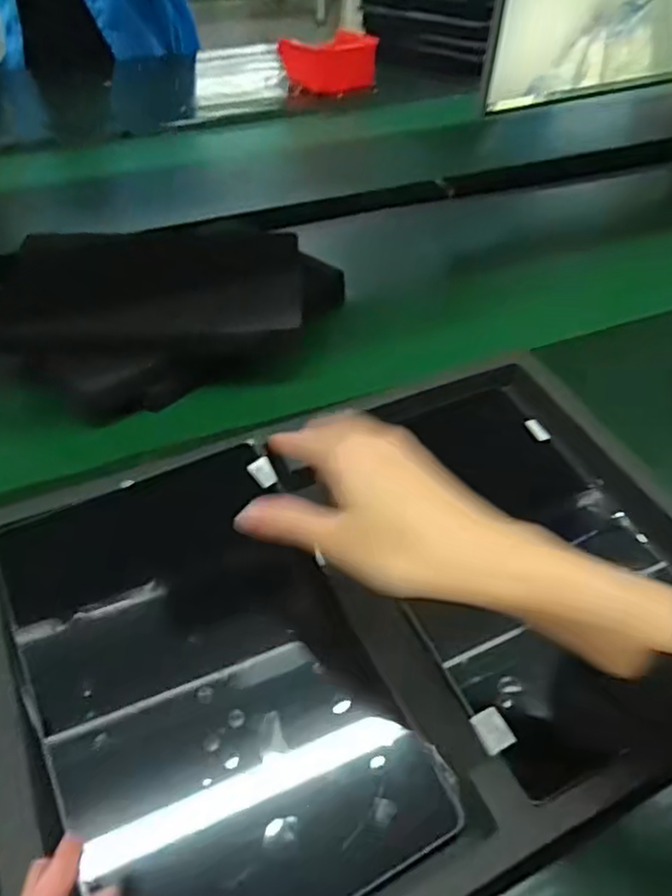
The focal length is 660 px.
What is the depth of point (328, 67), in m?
1.11
